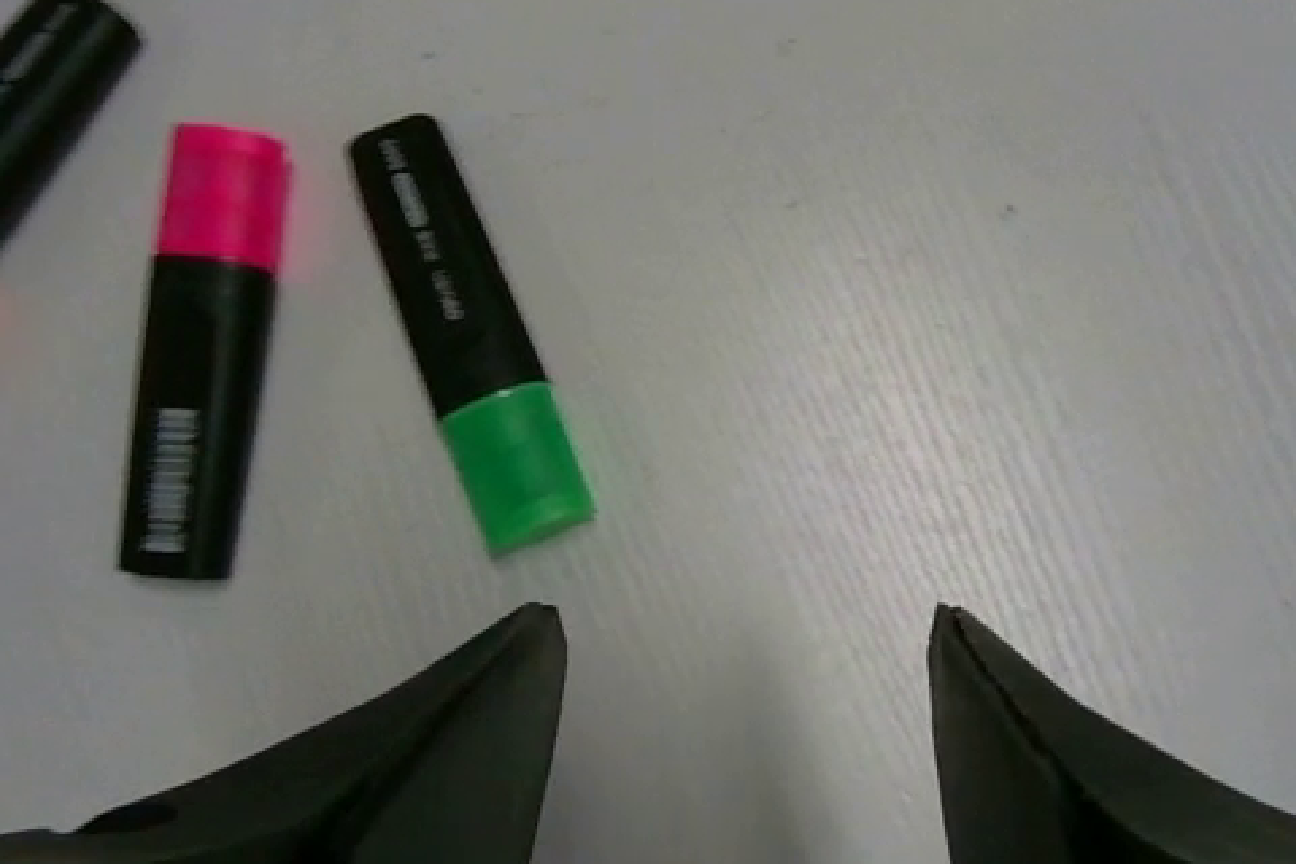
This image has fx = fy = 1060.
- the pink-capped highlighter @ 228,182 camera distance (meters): 0.241
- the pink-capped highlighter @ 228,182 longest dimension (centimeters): 10.4
